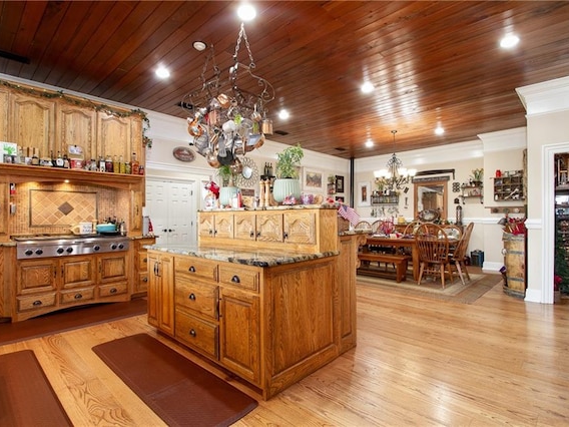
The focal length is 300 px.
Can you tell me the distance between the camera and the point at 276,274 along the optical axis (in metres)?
2.05

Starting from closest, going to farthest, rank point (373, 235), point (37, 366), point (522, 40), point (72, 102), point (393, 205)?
point (37, 366) < point (522, 40) < point (72, 102) < point (373, 235) < point (393, 205)

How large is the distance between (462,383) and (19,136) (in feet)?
17.2

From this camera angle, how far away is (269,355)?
6.61 feet

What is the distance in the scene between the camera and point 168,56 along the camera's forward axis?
3.41 metres

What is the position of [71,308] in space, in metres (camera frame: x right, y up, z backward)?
(-2.83, -1.26, -4.01)

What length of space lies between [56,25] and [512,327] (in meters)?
5.55

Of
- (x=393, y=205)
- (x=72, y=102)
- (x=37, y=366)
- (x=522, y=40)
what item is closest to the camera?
(x=37, y=366)

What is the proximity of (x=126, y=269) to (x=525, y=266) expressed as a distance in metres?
5.84

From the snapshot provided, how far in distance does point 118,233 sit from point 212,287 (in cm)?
281

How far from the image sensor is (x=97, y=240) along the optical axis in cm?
402

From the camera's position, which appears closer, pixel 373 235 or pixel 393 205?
pixel 373 235

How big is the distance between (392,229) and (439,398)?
189 inches

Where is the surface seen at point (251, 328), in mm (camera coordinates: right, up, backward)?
(-222, -783, -2062)

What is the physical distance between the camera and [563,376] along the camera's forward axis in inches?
89.4

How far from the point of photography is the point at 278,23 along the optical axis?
2791 millimetres

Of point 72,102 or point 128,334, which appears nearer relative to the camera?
point 128,334

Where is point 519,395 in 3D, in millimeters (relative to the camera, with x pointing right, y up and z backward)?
(1585, -1226, -2042)

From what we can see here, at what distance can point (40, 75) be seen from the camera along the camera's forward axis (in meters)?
3.90

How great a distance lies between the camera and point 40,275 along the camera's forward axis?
3648 mm

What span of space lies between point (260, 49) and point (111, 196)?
3251mm

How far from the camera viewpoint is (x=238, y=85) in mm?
4236

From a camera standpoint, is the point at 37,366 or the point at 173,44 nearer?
the point at 37,366
